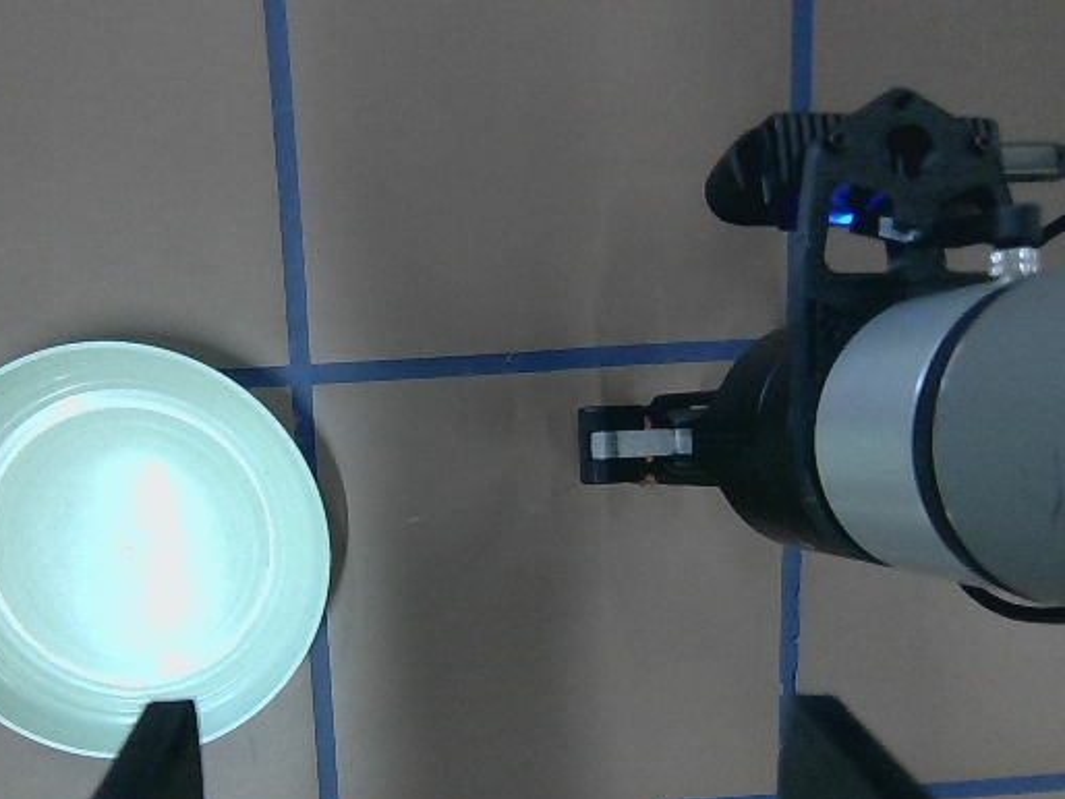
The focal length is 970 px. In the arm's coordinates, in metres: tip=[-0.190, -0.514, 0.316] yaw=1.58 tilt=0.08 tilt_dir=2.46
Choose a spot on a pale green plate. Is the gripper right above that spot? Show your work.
Pale green plate: pixel (119, 541)
Where the gripper would land: (422, 481)
Offset right in the image ≈ -0.145 m
Offset up in the image ≈ -0.026 m
Image right, in the arm's axes = (cos(yaw), sin(yaw)) = (cos(1.58), sin(1.58)) = (-0.009, 1.000)
Image up, in the arm's axes = (-sin(yaw), cos(yaw)) = (-1.000, -0.009)
Move = offset right × image right + offset up × image up = -0.145 × (-0.009, 1.000) + (-0.026) × (-1.000, -0.009) = (0.027, -0.145) m
New position = tip + move = (-0.190, -0.514) + (0.027, -0.145) = (-0.163, -0.659) m
Length of the move = √(0.027² + (-0.145)²) = 0.147 m
Lined up (within 0.02 m)? 0.147 ≥ 0.02, so no
